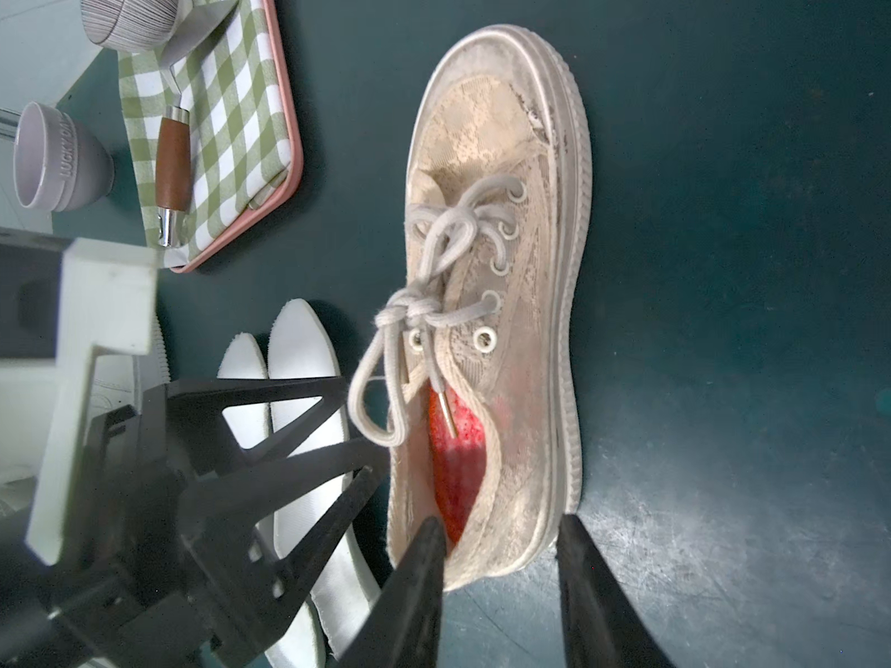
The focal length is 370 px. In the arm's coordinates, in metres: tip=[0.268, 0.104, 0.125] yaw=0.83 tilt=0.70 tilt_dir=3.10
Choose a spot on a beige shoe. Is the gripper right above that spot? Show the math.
Beige shoe: at (480, 437)
Spot straight below the gripper: (489, 542)
Gap right in the image ≈ -0.039 m
Gap up in the image ≈ 0.008 m
Image right, in the arm's axes = (cos(yaw), sin(yaw)) = (cos(0.83), sin(0.83)) = (0.675, 0.738)
Image up, in the arm's axes = (-sin(yaw), cos(yaw)) = (-0.738, 0.675)
Move = gap right × image right + gap up × image up = -0.039 × (0.675, 0.738) + 0.008 × (-0.738, 0.675) = (-0.032, -0.023) m
Goal = tip + move = (0.268, 0.104) + (-0.032, -0.023) = (0.236, 0.081) m
Length of the move = √((-0.032)² + (-0.023)²) = 0.039 m
Lined up (within 0.02 m)? 0.039 ≥ 0.02, so no
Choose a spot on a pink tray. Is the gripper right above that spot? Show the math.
Pink tray: at (250, 216)
Spot straight below the gripper: (489, 542)
Gap right in the image ≈ -0.290 m
Gap up in the image ≈ 0.151 m
Image right, in the arm's axes = (cos(yaw), sin(yaw)) = (cos(0.83), sin(0.83)) = (0.675, 0.738)
Image up, in the arm's axes = (-sin(yaw), cos(yaw)) = (-0.738, 0.675)
Move = gap right × image right + gap up × image up = -0.290 × (0.675, 0.738) + 0.151 × (-0.738, 0.675) = (-0.307, -0.112) m
Goal = tip + move = (0.268, 0.104) + (-0.307, -0.112) = (-0.039, -0.008) m
Length of the move = √((-0.307)² + (-0.112)²) = 0.327 m
Lined up (within 0.02 m)? 0.327 ≥ 0.02, so no
